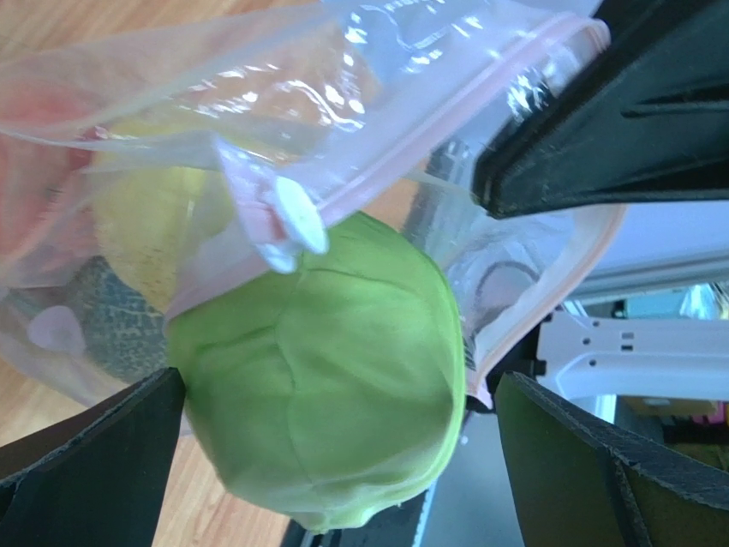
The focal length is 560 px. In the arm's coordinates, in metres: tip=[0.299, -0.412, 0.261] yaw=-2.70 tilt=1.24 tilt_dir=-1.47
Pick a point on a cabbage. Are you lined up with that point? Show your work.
Cabbage: at (322, 387)
Where the gripper would land if it went straight down: (339, 384)
Offset right in the picture ≈ -0.012 m
Offset up in the picture ≈ -0.002 m
Picture right, in the arm's axes = (cos(yaw), sin(yaw)) = (cos(-2.70), sin(-2.70)) = (-0.904, -0.427)
Picture up, in the arm's axes = (-sin(yaw), cos(yaw)) = (0.427, -0.904)
Move = offset right × picture right + offset up × picture up = -0.012 × (-0.904, -0.427) + (-0.002) × (0.427, -0.904) = (0.010, 0.007) m
Goal = tip + move = (0.299, -0.412) + (0.010, 0.007) = (0.309, -0.405) m
Distance to move = √(0.010² + 0.007²) = 0.012 m
Lined up (within 0.02 m)? 0.012 < 0.02, so yes
